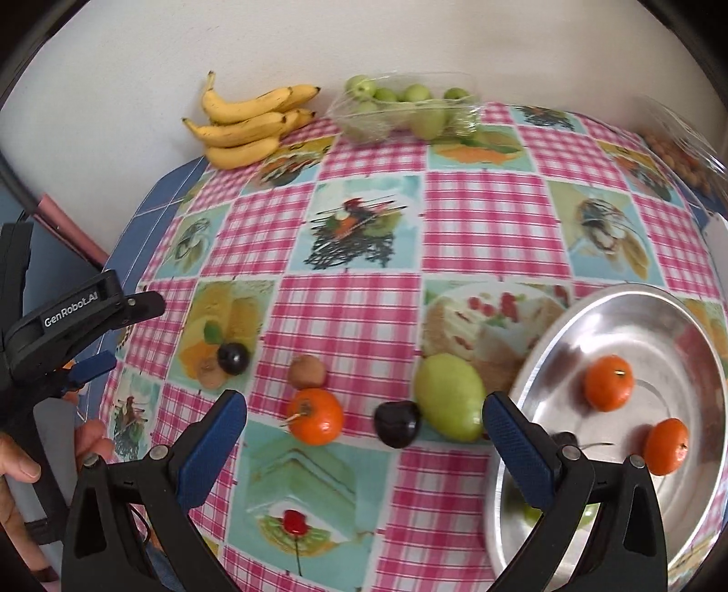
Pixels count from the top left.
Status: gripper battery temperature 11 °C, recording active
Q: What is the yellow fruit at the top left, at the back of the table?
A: A bunch of bananas
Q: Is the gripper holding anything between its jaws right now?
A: No, nothing is gripped
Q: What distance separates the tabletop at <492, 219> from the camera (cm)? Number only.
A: 21.2
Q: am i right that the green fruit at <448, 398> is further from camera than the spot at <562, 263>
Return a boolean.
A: False
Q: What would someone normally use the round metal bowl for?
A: Holding or serving food
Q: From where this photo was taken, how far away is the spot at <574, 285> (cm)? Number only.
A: 16.8
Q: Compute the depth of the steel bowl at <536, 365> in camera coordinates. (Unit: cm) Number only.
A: 12.9
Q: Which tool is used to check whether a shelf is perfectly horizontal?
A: A spirit level
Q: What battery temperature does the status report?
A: 11 °C
